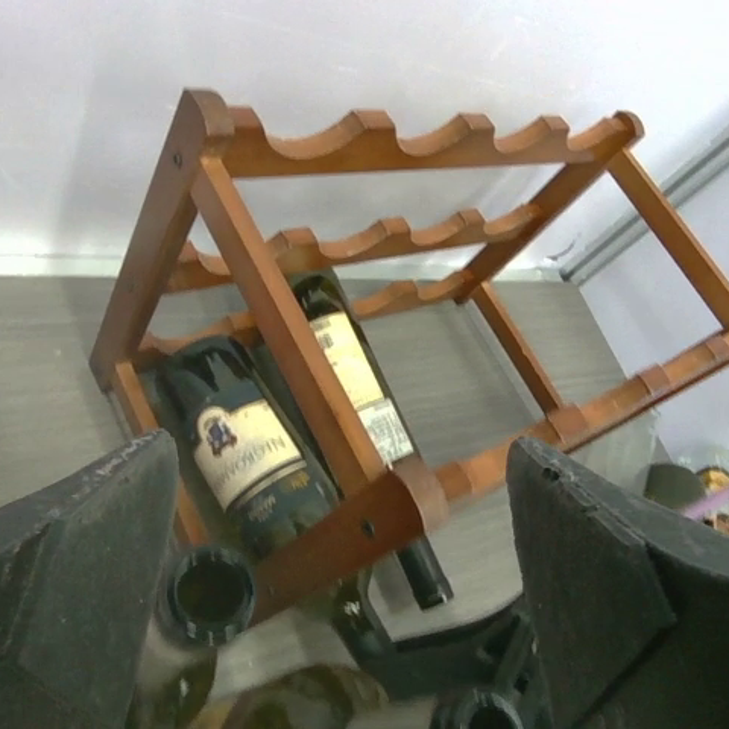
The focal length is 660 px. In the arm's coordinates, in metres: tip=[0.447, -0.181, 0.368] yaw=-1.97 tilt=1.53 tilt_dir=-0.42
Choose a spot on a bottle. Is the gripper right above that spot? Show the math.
Bottle: pixel (205, 596)
Where the gripper would land: (84, 708)
Error right in the picture ≈ -0.011 m, ignoring height (the point only appears right of the landing spot because of the viewpoint)
Error up in the picture ≈ -0.018 m, ignoring height (the point only appears above the landing spot because of the viewpoint)
Picture right, in the arm's axes = (cos(yaw), sin(yaw)) = (cos(-1.97), sin(-1.97)) = (-0.389, -0.921)
Picture up, in the arm's axes = (-sin(yaw), cos(yaw)) = (0.921, -0.389)
Move = error right × picture right + error up × picture up = -0.011 × (-0.389, -0.921) + (-0.018) × (0.921, -0.389) = (-0.012, 0.017) m
Target = tip + move = (0.447, -0.181) + (-0.012, 0.017) = (0.435, -0.164) m
Distance to move = √((-0.012)² + 0.017²) = 0.021 m
Lined up (within 0.02 m)? 0.021 ≥ 0.02, so no
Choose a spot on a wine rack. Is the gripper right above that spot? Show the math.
Wine rack: pixel (224, 151)
Where the gripper would land: (84, 708)
Error right in the picture ≈ -0.024 m, ignoring height (the point only appears right of the landing spot because of the viewpoint)
Error up in the picture ≈ 0.207 m
Picture right, in the arm's axes = (cos(yaw), sin(yaw)) = (cos(-1.97), sin(-1.97)) = (-0.389, -0.921)
Picture up, in the arm's axes = (-sin(yaw), cos(yaw)) = (0.921, -0.389)
Move = error right × picture right + error up × picture up = -0.024 × (-0.389, -0.921) + 0.207 × (0.921, -0.389) = (0.200, -0.058) m
Target = tip + move = (0.447, -0.181) + (0.200, -0.058) = (0.647, -0.239) m
Distance to move = √(0.200² + (-0.058)²) = 0.208 m
Lined up (within 0.02 m)? 0.208 ≥ 0.02, so no
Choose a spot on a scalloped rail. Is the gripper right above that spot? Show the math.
Scalloped rail: pixel (389, 239)
Where the gripper would land: (84, 708)
Error right in the picture ≈ 0.133 m
Error up in the picture ≈ 0.323 m
Picture right, in the arm's axes = (cos(yaw), sin(yaw)) = (cos(-1.97), sin(-1.97)) = (-0.389, -0.921)
Picture up, in the arm's axes = (-sin(yaw), cos(yaw)) = (0.921, -0.389)
Move = error right × picture right + error up × picture up = 0.133 × (-0.389, -0.921) + 0.323 × (0.921, -0.389) = (0.246, -0.248) m
Target = tip + move = (0.447, -0.181) + (0.246, -0.248) = (0.693, -0.429) m
Distance to move = √(0.246² + (-0.248)²) = 0.349 m
Lined up (within 0.02 m)? 0.349 ≥ 0.02, so no
